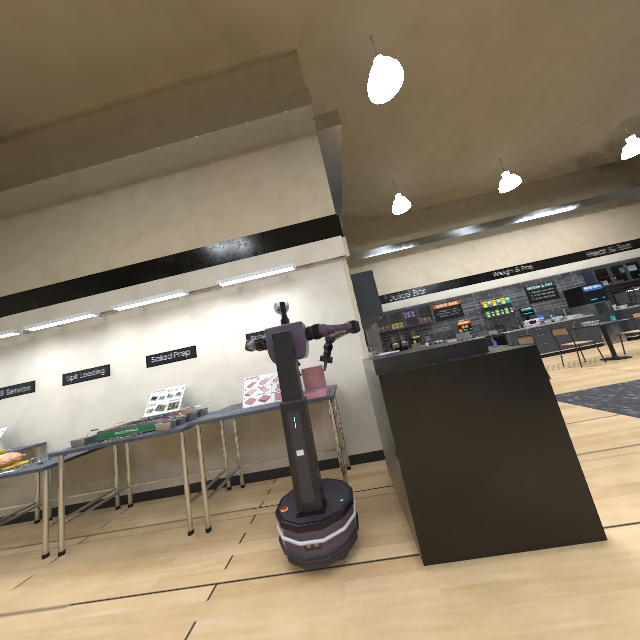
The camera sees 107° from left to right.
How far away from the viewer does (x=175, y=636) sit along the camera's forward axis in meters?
1.12

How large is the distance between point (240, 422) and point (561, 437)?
2669 millimetres

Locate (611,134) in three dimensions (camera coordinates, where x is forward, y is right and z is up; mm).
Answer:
(6485, 8065, 5132)

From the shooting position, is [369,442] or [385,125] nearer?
[369,442]

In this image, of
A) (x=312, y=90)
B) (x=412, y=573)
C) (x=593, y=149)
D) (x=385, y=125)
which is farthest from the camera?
(x=593, y=149)

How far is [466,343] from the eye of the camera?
145.3 centimetres

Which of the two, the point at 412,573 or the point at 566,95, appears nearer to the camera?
the point at 412,573

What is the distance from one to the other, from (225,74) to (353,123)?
241.7 centimetres

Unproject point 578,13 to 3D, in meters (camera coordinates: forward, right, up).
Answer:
(3.680, 4.058, 4.811)

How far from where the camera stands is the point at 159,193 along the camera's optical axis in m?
3.28

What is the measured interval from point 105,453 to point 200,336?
5.740 feet

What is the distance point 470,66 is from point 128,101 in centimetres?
570.8

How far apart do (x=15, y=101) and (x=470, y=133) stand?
828.1 cm

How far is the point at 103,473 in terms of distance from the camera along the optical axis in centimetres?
274.3

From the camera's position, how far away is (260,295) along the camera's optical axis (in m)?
2.89

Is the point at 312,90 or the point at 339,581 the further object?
the point at 312,90

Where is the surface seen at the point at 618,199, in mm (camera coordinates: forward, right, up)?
(7261, 9247, 3733)

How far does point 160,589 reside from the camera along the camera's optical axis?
140.4 centimetres

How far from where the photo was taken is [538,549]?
3.851 ft

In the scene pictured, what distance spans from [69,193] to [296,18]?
155.23 inches

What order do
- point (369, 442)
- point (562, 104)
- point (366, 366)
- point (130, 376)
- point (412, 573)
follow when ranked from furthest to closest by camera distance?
point (562, 104) > point (130, 376) > point (369, 442) > point (366, 366) > point (412, 573)

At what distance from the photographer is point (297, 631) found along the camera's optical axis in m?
1.03

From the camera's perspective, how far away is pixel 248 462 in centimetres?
259.7
